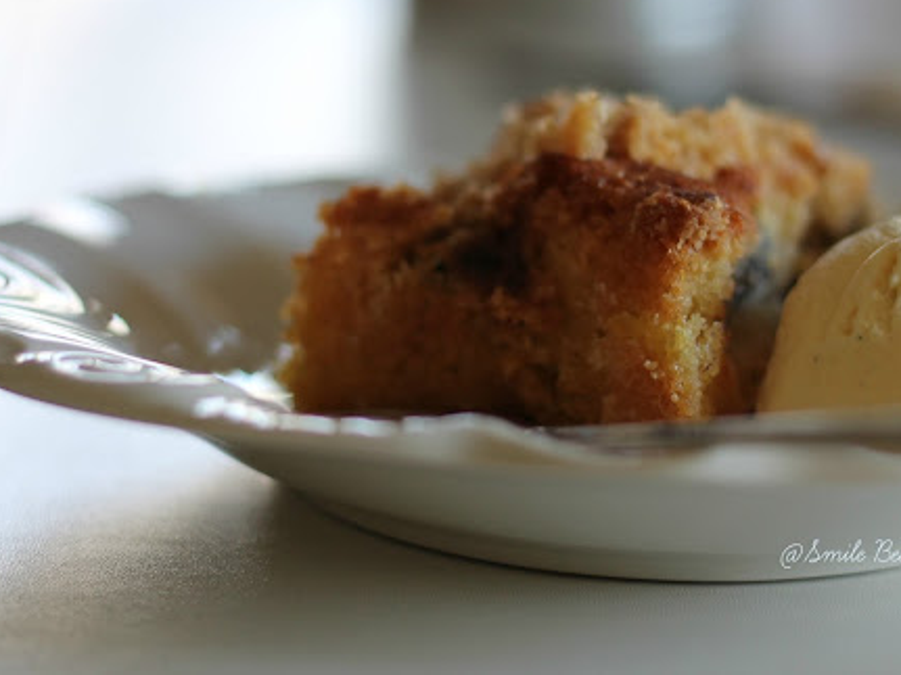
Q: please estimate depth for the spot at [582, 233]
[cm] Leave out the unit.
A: 36.3
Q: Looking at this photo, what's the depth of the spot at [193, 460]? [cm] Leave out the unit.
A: 36.7
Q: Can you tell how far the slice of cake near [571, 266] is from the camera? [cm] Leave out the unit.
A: 36.6
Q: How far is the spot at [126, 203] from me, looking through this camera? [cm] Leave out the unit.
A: 42.9
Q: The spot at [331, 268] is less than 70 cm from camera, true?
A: yes
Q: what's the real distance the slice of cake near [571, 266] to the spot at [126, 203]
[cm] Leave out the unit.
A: 10.1
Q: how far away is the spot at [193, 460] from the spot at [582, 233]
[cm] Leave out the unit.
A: 6.9
